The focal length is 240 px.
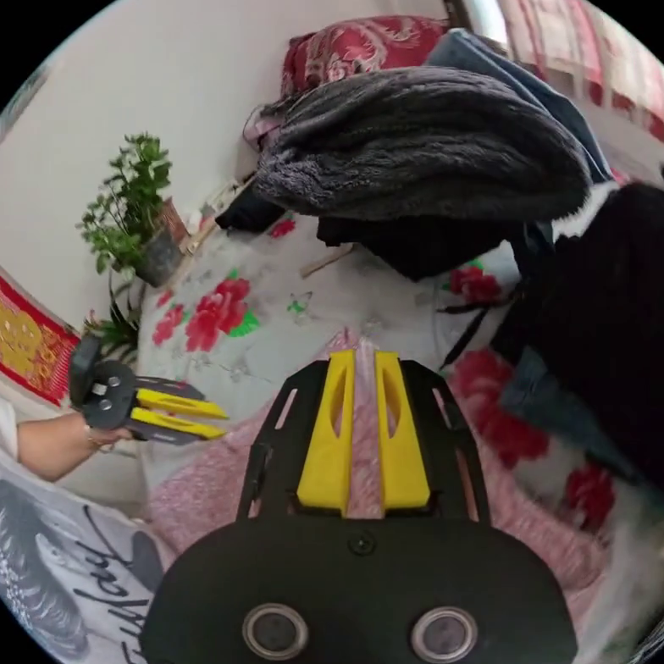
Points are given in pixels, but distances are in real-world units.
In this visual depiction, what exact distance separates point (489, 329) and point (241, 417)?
45.4 cm

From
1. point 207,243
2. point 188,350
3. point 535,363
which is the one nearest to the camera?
point 535,363

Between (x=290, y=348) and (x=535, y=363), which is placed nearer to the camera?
(x=535, y=363)

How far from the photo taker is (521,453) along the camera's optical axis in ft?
0.729

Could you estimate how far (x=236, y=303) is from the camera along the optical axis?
22.64 inches

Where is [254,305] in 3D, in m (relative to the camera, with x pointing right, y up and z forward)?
(-0.183, 0.064, 0.547)

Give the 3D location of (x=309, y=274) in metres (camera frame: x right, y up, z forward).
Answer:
(-0.052, 0.130, 0.537)

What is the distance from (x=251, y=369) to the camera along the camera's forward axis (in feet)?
1.473

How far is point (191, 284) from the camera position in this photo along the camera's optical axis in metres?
0.722

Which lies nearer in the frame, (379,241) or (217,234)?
(379,241)

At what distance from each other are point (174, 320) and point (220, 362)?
30.9 cm

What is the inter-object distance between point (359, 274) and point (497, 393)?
342 millimetres

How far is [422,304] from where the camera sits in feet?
1.318

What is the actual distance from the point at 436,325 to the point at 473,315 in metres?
0.068

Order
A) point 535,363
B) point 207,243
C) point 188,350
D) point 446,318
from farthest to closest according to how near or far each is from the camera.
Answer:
1. point 207,243
2. point 188,350
3. point 446,318
4. point 535,363

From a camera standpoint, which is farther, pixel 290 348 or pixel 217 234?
pixel 217 234

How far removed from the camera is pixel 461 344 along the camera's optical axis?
33.7 cm

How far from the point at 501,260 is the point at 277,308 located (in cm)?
48.5

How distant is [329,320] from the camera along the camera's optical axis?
446mm

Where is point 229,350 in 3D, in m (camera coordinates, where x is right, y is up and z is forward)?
(-0.225, -0.036, 0.498)

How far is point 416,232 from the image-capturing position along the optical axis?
0.352 metres

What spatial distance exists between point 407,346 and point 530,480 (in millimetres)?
271

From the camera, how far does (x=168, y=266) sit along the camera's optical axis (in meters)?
0.752
